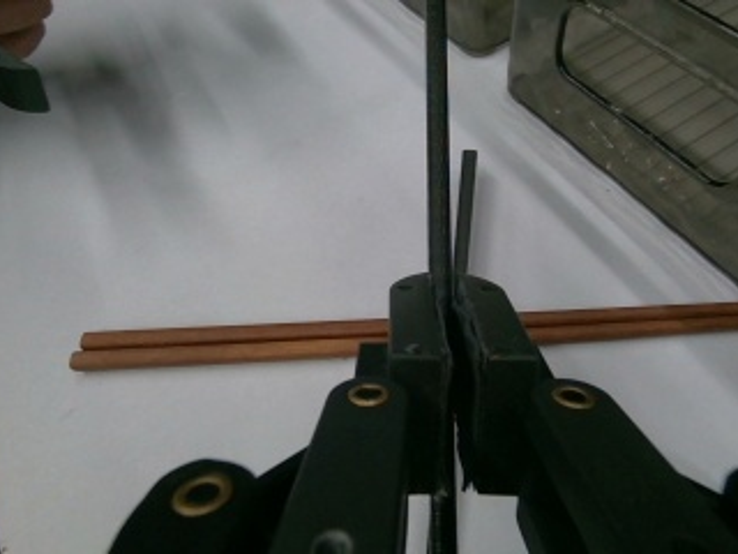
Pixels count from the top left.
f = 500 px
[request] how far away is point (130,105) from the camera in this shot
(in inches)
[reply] 11.3 inches
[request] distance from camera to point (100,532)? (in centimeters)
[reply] 17.0 centimeters
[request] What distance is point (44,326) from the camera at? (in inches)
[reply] 8.6 inches
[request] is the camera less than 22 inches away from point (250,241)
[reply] yes
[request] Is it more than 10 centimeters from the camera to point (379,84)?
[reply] yes
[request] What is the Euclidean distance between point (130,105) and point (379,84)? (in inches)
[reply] 5.6 inches
